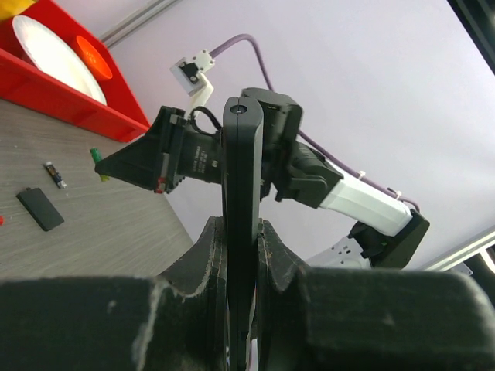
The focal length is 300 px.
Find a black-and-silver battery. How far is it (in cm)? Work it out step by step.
Pixel: (49, 165)
Edge pixels: (46, 162), (63, 188)
Apparent size = sqrt((63 - 46)^2 + (188 - 162)^2) = 31 px
Real size: about 4.5 cm
Distance from the camera = focal length * real size / apparent size = 300 * 4.5 / 31 = 43.5 cm
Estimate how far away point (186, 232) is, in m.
0.818
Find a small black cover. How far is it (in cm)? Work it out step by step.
Pixel: (33, 199)
Edge pixels: (26, 189), (55, 226)
Apparent size = sqrt((55 - 26)^2 + (226 - 189)^2) = 47 px
Real size: about 5.8 cm
Distance from the camera = focal length * real size / apparent size = 300 * 5.8 / 47 = 37.0 cm
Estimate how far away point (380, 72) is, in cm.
81.6
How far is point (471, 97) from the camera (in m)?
0.801
